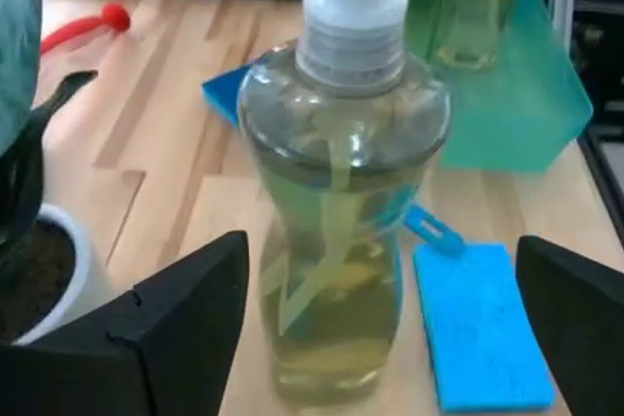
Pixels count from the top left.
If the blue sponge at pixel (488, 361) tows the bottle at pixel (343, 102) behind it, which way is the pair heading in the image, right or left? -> right
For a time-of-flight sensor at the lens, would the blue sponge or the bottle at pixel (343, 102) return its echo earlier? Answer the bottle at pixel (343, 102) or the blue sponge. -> the bottle
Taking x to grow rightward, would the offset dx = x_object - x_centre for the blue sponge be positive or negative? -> positive
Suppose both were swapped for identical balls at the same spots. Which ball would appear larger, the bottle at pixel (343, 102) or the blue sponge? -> the bottle
